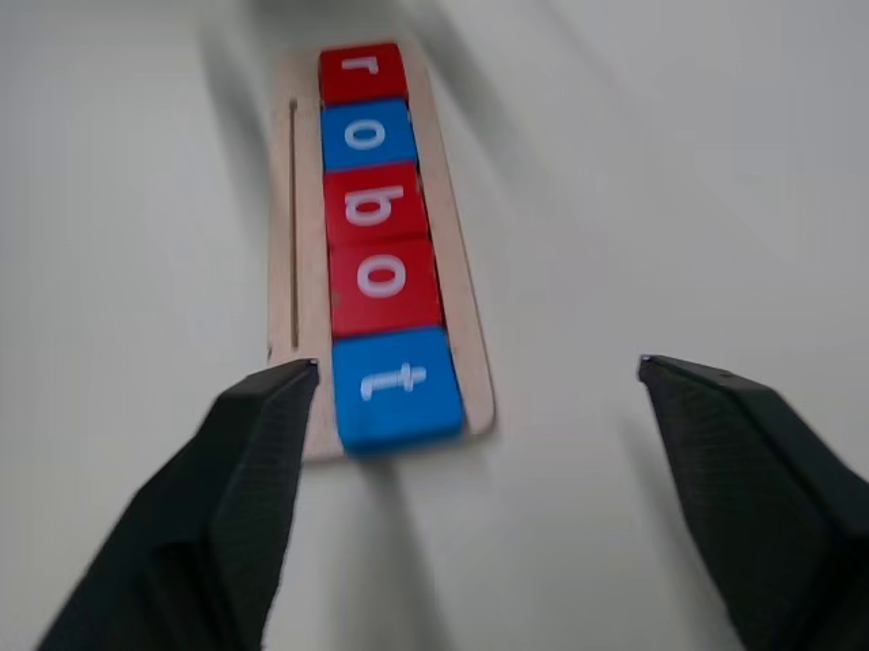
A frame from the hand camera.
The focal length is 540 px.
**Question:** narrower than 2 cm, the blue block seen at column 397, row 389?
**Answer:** nope

